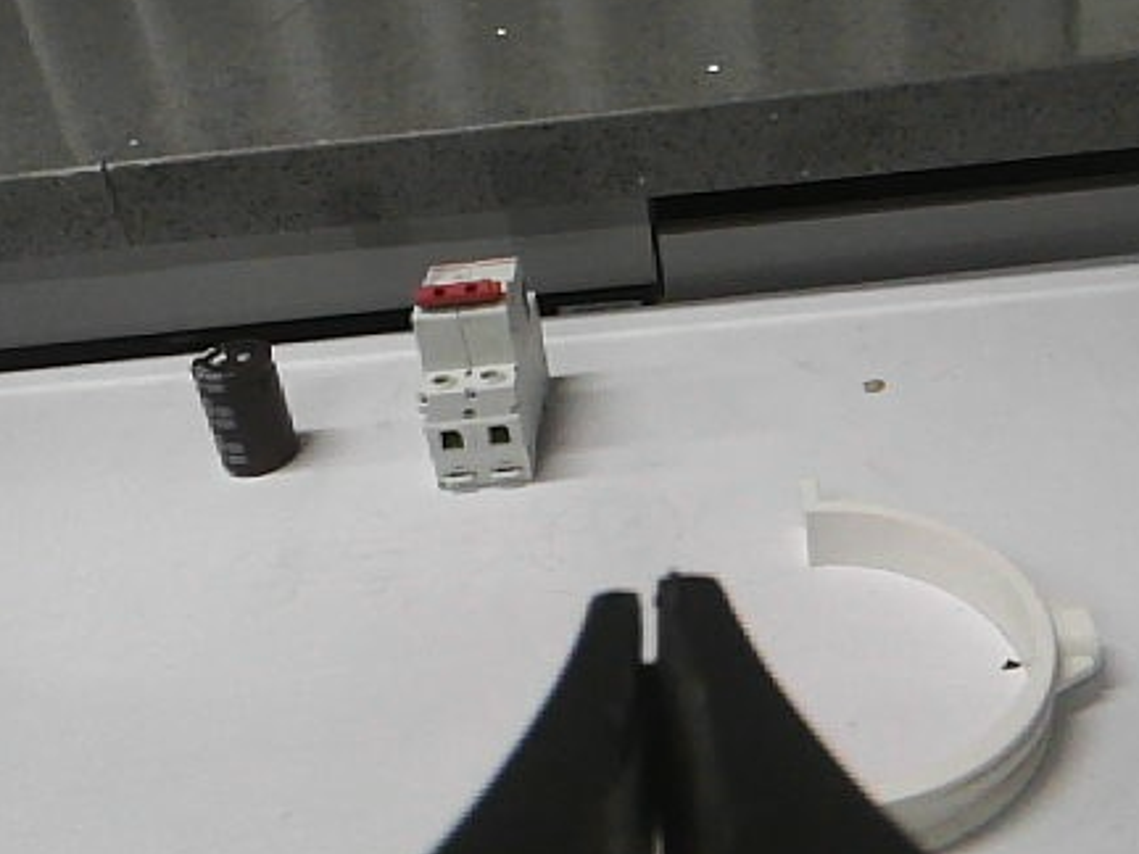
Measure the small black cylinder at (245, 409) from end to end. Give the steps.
True size ≈ 5.3 cm
Endpoints: (226, 343), (264, 474)
Apparent size = √((264 − 226)² + (474 − 343)²) = 136 px
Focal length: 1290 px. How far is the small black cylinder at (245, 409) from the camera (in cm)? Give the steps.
Depth = focal length × true size ÷ apparent size = 1290 × 5.3 ÷ 136 = 50.3 cm
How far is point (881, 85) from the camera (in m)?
0.539
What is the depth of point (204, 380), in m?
0.489
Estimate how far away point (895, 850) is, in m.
0.073
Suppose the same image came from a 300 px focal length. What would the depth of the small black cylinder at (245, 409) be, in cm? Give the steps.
Depth = focal length × true size ÷ apparent size = 300 × 5.3 ÷ 136 = 11.7 cm
